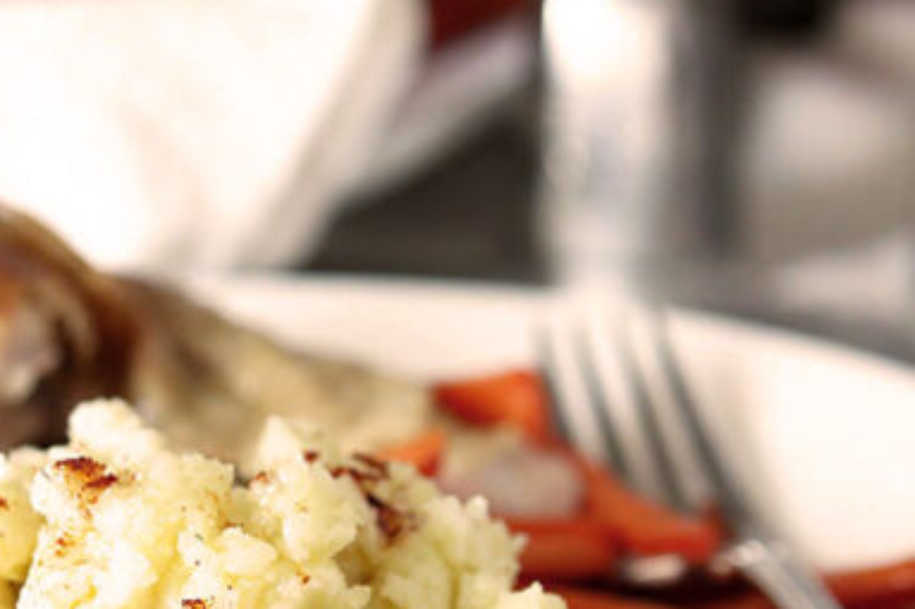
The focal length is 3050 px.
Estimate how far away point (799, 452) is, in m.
0.484
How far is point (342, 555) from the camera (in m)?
0.363
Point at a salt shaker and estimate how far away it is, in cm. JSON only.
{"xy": [634, 63], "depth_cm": 67.4}
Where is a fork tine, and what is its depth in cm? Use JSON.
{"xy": [694, 419], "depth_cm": 48.9}
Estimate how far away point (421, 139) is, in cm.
72.4
